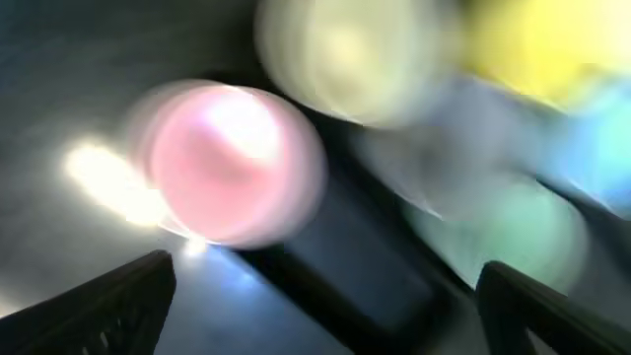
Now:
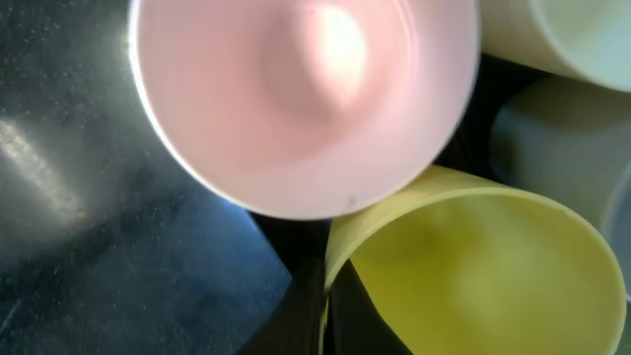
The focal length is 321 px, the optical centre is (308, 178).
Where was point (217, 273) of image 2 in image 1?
[203, 311]
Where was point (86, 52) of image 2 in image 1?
[54, 188]
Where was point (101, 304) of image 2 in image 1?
out of view
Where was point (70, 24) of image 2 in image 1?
[37, 173]
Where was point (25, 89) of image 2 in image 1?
[14, 230]
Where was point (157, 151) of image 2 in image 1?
[126, 237]
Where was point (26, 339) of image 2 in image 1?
out of view
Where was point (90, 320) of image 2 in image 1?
out of view
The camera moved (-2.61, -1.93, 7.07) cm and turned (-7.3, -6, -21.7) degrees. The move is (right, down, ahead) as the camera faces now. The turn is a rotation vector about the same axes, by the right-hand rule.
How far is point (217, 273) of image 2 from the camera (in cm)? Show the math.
Match in image 1: (203, 311)
Lens distortion: small
With the camera's turn undone = (203, 311) rotated by (7.3, 6, 21.7) degrees = (210, 224)
Parallax in y = 224 - 273 = -49 px
Pixels from centre = 224 - 178 = 46 px
Depth = (focal length · move down - pixels from centre · move ahead) / parallax = (321 · (-1.93) - 46 · 7.07) / (-49) = (-619.53 - 325.22) / (-49) = -944.75 / (-49) = 19.3 cm
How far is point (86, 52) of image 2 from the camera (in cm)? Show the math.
Match in image 1: (54, 188)
Lens distortion: small
With the camera's turn undone = (54, 188) rotated by (7.3, 6, 21.7) degrees = (120, 65)
Parallax in x = 120 - 86 = 34 px
Pixels from centre = 120 - 308 = -188 px
Depth = (focal length · move right - pixels from centre · move ahead) / parallax = (321 · (-2.61) - (-188) · 7.07) / 34 = (-837.81 - (-1329.16)) / 34 = 491.35 / 34 = 14.5 cm
